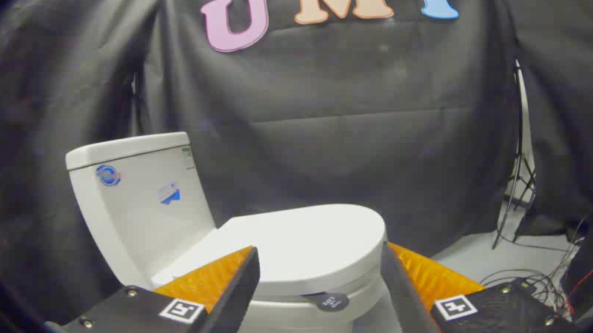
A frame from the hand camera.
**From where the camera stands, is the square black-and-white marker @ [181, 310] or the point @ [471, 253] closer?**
square black-and-white marker

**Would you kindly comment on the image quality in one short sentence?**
The image is fairly bright but somewhat soft, with darkened corners.

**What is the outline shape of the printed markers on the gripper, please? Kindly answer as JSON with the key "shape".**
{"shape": "square"}

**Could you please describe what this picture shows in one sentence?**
A gripper with orange and black fingers is in front of a white toilet with its lid closed, set against a dark fabric backdrop with colourful letters at the top.

